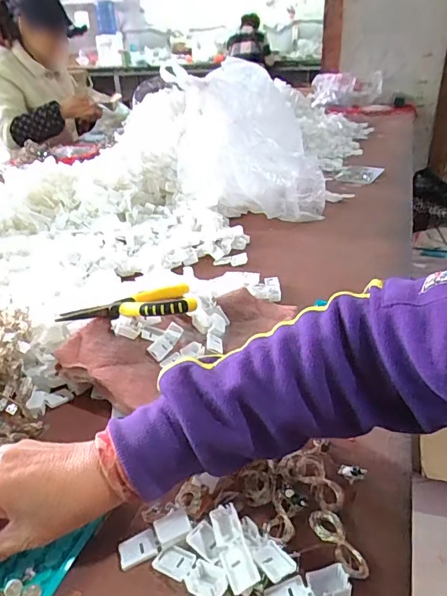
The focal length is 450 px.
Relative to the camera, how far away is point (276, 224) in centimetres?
89.8

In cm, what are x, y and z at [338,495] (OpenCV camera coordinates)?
(9.1, 15.6, 35.8)

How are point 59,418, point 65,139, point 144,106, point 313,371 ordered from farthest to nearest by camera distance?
1. point 65,139
2. point 144,106
3. point 59,418
4. point 313,371

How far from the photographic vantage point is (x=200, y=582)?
0.304m

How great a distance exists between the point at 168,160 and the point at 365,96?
1.628 metres

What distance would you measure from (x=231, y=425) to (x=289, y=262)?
1.529 ft

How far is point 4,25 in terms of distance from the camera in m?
1.631

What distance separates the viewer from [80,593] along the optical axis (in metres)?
0.311

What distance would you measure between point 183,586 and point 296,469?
0.410ft

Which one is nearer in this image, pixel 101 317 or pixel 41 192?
pixel 101 317

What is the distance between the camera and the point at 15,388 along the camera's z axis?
42.9 centimetres

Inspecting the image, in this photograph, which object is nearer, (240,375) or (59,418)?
(240,375)

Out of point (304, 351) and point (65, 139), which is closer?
point (304, 351)

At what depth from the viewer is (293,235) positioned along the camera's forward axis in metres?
0.842

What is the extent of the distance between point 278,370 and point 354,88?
7.935 feet

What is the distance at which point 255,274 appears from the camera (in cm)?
68.9

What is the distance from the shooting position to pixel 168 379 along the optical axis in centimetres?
32.7

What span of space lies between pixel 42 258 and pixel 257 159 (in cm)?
41.5

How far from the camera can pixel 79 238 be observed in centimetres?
79.9

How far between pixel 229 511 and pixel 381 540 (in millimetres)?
114

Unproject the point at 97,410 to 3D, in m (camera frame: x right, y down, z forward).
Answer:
(-0.130, 0.116, 0.469)

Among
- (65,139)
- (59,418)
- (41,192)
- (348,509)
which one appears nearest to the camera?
(348,509)

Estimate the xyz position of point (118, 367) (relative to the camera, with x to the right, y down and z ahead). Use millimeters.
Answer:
(-108, 72, 467)
